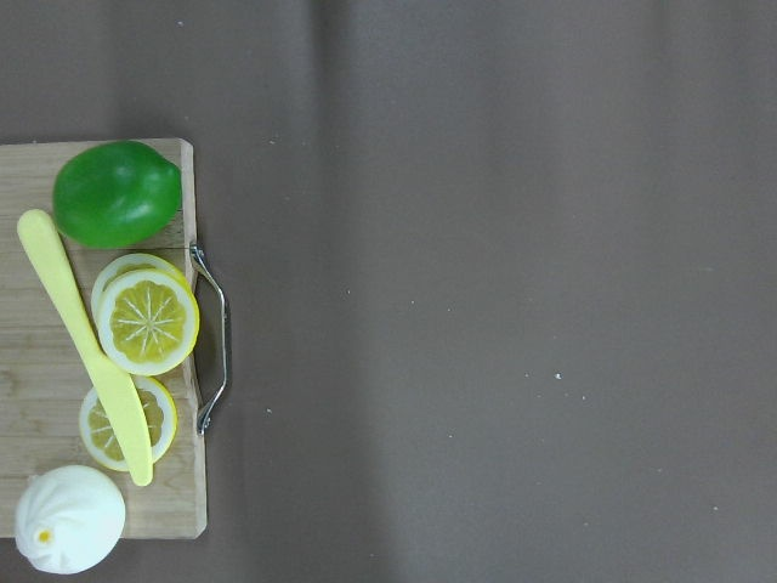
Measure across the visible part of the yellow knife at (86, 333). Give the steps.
Physical size ≈ 16.9 cm
Endpoints: (29, 210), (152, 473)
Size in the image = √((152 - 29)² + (473 - 210)²) = 290 px
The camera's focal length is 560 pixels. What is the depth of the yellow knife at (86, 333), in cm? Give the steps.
Distance from the camera = focal length · physical size / size in the image = 560 · 16.9 / 290 = 32.6 cm
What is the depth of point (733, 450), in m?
0.33
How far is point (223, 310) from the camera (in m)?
0.34
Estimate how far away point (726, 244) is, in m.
0.33
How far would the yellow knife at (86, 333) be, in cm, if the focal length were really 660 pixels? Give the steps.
Distance from the camera = focal length · physical size / size in the image = 660 · 16.9 / 290 = 38.5 cm
